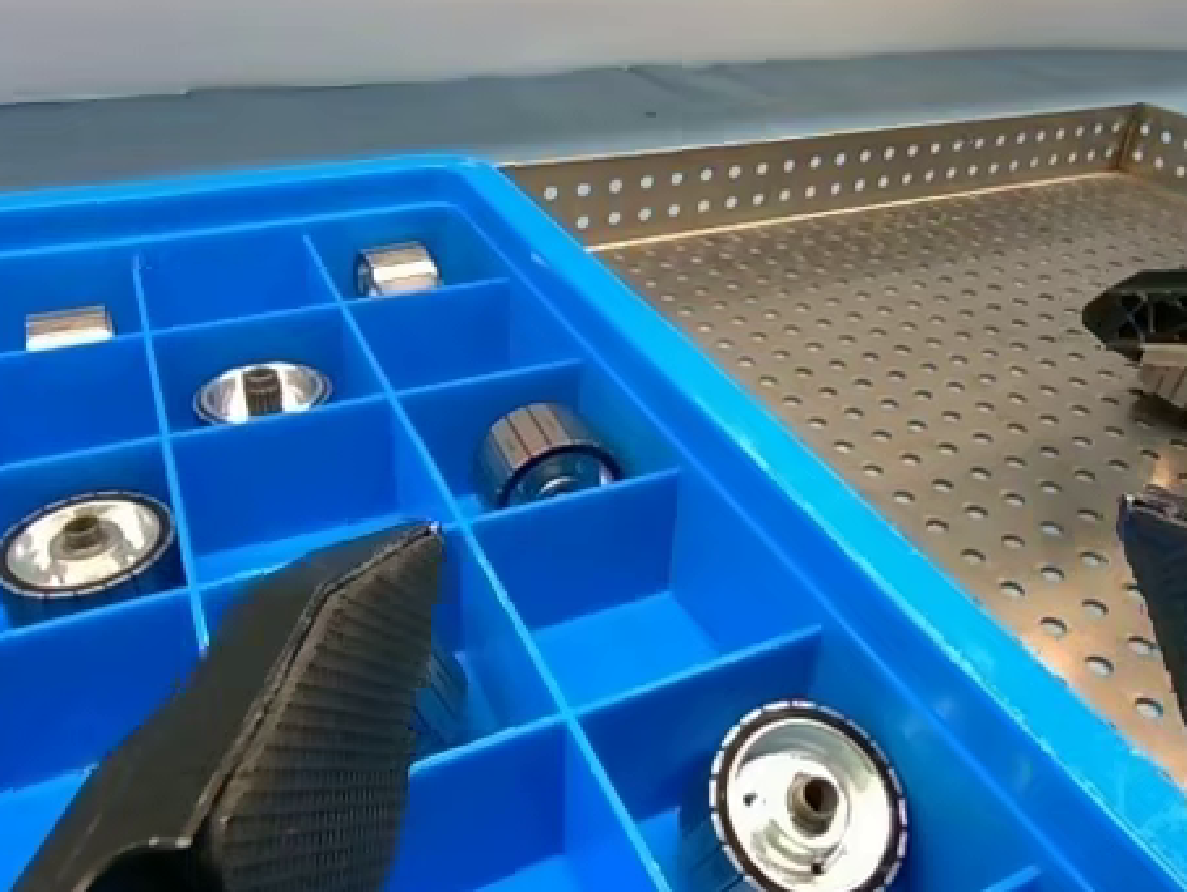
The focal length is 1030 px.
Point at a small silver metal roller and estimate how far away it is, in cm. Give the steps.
Position in the image: (796, 825)
Edges: (709, 770), (886, 887)
Size in the image = √((886 − 709)² + (887 − 770)²) = 212 px
Physical size ≈ 3.3 cm
Distance from the camera = focal length × physical size ÷ size in the image = 1030 × 3.3 ÷ 212 = 16.0 cm
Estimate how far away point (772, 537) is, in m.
0.204
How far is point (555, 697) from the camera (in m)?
0.171
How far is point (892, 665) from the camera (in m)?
0.175
